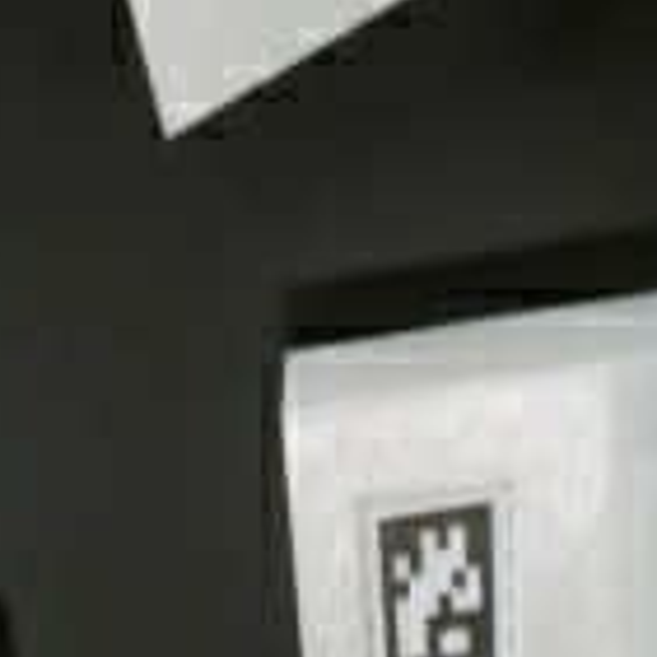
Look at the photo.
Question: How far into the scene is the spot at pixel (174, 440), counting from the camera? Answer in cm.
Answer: About 13.8 centimetres from the camera.

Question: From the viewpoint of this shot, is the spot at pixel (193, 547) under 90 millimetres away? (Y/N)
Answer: N

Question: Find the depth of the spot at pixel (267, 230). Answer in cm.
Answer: 12.8 centimetres or so.

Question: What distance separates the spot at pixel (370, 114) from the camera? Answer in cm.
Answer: Close to 12.3 centimetres.

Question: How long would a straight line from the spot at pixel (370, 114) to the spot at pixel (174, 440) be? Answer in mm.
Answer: Approximately 50 millimetres.

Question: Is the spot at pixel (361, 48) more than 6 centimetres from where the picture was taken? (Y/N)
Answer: Y

